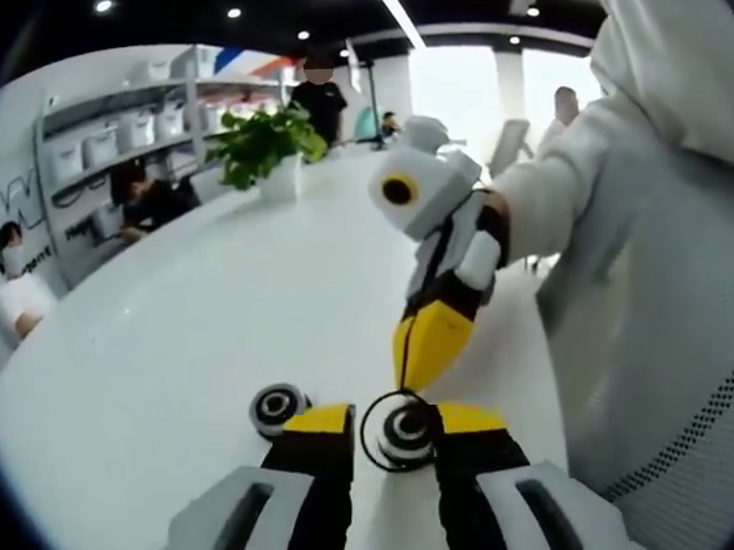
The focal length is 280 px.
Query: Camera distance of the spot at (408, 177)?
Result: 187mm
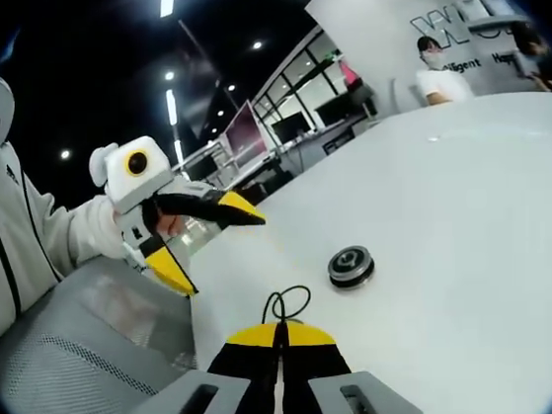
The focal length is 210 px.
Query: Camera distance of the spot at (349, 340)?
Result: 122mm
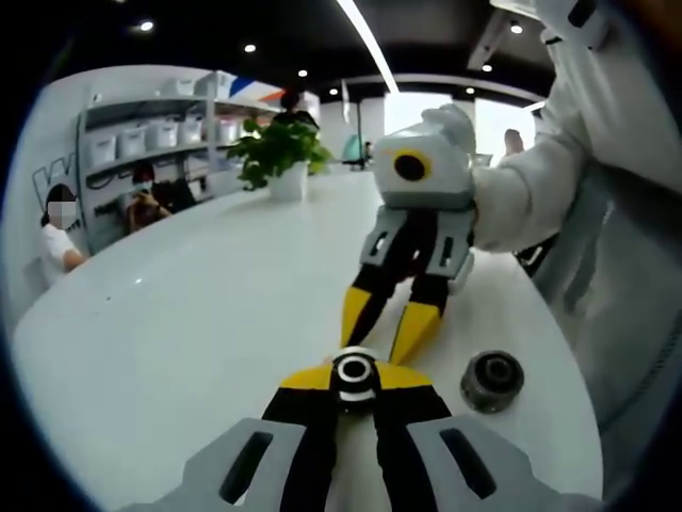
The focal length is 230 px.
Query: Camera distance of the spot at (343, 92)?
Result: 1586mm
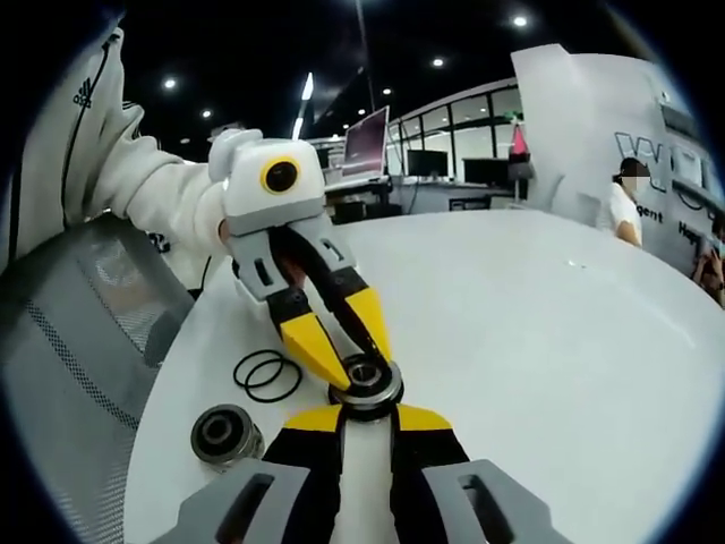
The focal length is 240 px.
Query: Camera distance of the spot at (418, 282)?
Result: 275mm
